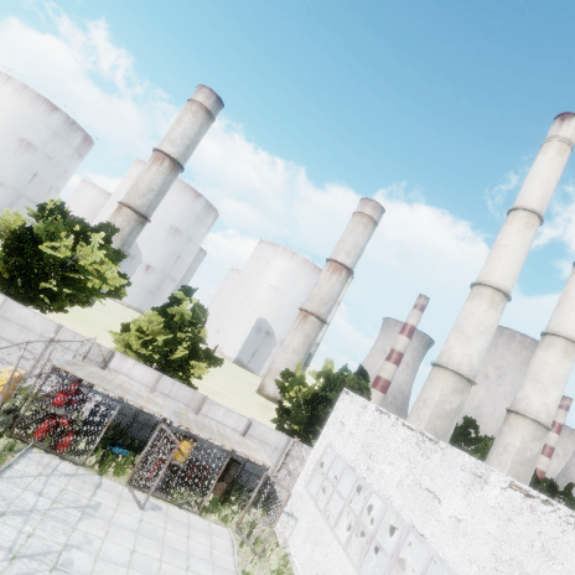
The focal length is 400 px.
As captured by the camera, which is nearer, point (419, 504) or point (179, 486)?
point (419, 504)

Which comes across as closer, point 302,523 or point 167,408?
point 302,523

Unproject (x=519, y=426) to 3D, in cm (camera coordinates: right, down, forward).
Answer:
(1564, 938, 2548)

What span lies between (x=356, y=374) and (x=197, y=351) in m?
11.1

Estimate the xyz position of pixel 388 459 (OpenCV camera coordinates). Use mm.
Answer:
(3925, 6622, 14931)

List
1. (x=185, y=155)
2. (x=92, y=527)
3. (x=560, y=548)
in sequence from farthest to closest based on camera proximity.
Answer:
(x=185, y=155)
(x=92, y=527)
(x=560, y=548)

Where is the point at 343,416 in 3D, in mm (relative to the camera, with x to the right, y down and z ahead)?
(2933, 6629, 19977)

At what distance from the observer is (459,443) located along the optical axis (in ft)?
93.9

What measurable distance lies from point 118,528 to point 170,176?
63028 millimetres

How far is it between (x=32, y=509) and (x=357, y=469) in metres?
11.5

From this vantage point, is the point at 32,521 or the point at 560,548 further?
the point at 32,521

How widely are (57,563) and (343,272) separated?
214 ft

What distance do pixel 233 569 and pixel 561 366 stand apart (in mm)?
24106

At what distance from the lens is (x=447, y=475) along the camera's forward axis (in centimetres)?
1189

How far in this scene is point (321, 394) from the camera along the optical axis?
30361mm

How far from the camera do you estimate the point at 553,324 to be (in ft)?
89.8

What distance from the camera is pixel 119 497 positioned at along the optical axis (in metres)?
16.1

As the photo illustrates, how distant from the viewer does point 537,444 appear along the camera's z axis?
2494 centimetres

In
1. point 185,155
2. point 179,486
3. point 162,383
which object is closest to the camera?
point 179,486

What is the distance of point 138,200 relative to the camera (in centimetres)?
6698

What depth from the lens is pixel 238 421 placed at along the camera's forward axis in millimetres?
23699

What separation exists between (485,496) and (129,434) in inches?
742

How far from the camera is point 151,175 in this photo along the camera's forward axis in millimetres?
67674
